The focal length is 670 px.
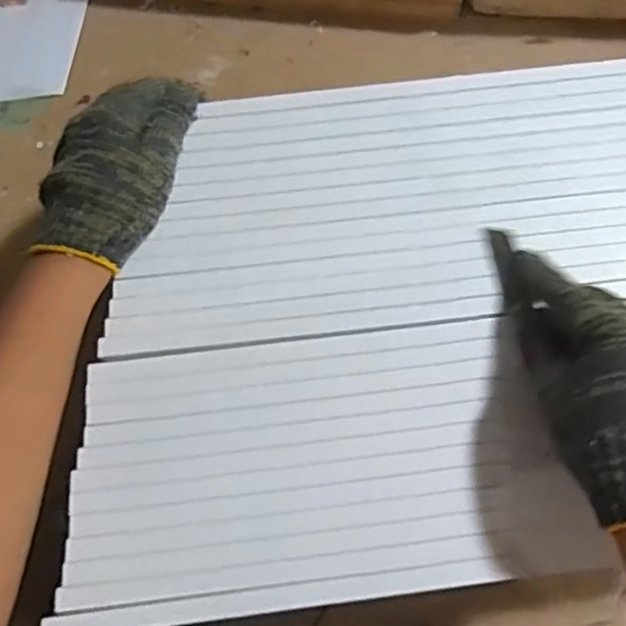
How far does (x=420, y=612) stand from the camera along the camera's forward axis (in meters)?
0.511

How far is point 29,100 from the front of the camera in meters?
0.607

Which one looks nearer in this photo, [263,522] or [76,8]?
[263,522]

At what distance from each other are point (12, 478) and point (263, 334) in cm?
16.0

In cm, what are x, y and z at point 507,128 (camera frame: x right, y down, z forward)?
(13.4, -12.7, 44.6)

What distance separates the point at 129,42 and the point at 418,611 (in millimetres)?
545

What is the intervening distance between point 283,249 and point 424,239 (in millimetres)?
94

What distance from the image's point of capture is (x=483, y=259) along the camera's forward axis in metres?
0.431

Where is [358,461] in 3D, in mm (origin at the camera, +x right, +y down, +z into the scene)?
(28, 87, 414)

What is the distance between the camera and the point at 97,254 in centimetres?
40.1

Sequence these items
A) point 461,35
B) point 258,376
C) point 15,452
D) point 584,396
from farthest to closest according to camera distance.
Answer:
1. point 461,35
2. point 258,376
3. point 15,452
4. point 584,396

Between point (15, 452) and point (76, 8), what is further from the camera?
point (76, 8)

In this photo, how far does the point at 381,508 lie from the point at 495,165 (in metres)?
0.232

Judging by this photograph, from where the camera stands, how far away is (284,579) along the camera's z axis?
0.402 metres

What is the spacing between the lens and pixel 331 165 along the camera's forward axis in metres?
0.453

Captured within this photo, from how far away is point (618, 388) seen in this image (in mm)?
334

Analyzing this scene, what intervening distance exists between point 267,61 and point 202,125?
19.3 centimetres

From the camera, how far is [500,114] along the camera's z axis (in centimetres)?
45.0

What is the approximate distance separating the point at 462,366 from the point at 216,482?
164 millimetres

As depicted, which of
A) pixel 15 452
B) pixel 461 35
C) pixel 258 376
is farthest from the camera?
pixel 461 35

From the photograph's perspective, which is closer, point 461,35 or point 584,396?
point 584,396

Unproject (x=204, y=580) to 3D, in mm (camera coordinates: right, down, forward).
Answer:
(-61, 149, 400)

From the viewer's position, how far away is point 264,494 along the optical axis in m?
0.411
